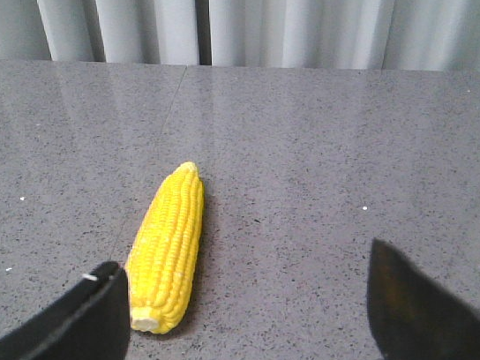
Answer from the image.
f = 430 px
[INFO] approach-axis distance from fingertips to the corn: 0.166 metres.
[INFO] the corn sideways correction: Left by 0.061 metres.
